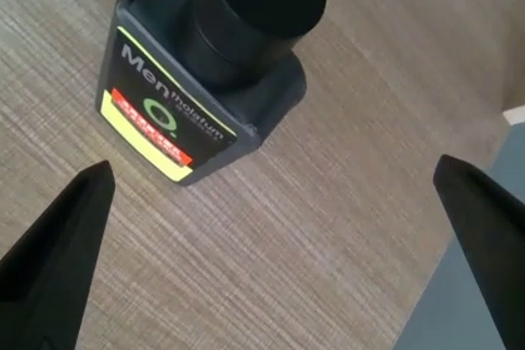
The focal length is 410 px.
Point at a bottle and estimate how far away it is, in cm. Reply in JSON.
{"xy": [201, 87], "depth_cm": 12.9}
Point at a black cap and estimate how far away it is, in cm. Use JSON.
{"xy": [257, 6], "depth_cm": 9.9}
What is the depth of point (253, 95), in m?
0.13
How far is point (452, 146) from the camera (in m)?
0.30
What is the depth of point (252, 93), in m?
0.13
